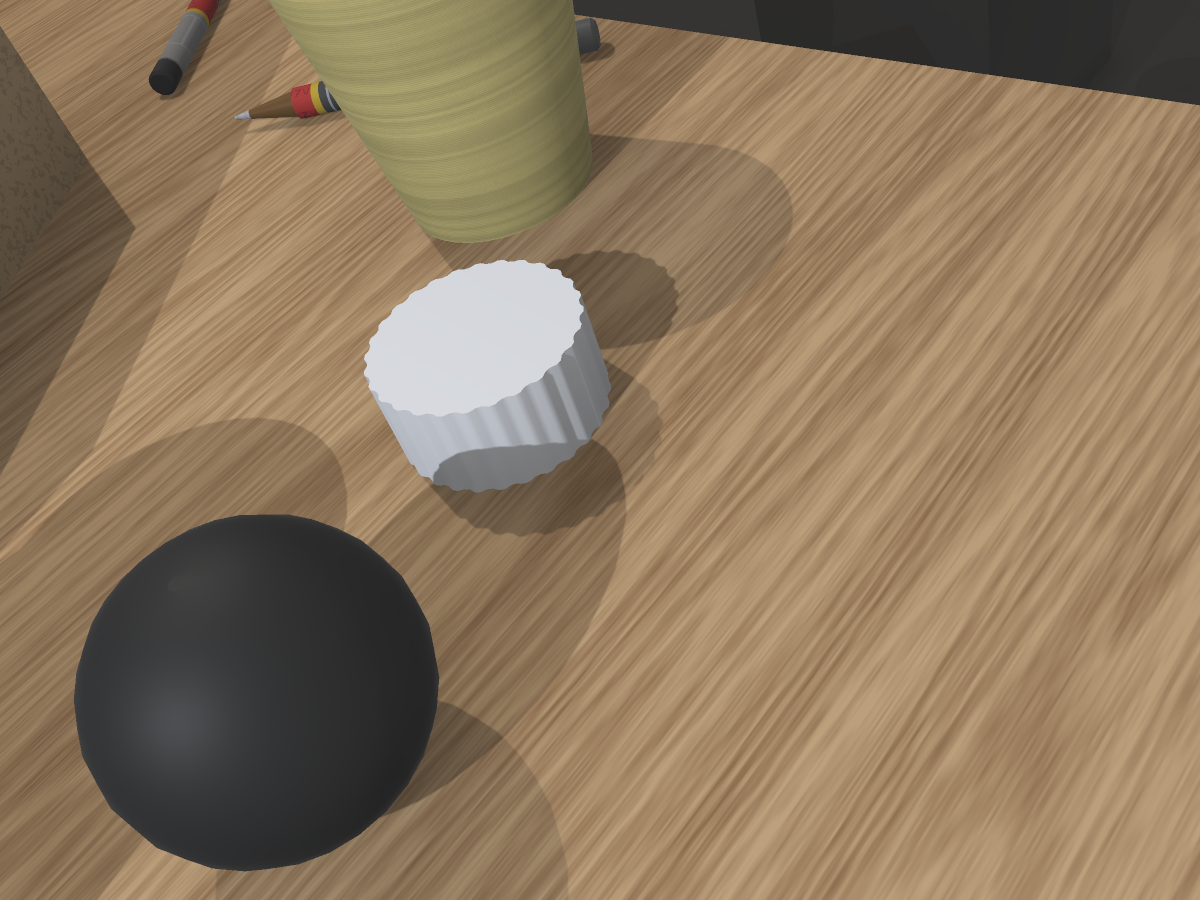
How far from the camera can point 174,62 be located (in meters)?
0.44

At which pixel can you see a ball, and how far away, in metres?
[256,692], 0.168 metres

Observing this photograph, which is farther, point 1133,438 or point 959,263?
point 959,263

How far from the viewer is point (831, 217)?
0.946ft

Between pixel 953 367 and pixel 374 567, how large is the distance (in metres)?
0.13

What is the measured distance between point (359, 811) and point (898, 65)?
0.808ft

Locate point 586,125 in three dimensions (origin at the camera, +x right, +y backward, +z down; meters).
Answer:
(-0.004, -0.320, -0.087)

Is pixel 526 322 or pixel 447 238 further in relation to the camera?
pixel 447 238

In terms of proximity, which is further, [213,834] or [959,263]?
[959,263]

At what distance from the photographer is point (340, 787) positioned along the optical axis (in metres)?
0.17

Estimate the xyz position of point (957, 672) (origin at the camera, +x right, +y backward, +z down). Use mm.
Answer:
(59, -197, 37)

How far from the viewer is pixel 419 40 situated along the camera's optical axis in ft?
0.88

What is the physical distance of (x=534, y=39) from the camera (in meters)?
0.28

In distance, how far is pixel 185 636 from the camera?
0.558 feet

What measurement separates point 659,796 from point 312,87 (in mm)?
281

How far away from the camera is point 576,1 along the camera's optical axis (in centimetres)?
225.0

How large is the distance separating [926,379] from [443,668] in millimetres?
113

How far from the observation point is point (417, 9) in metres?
0.26
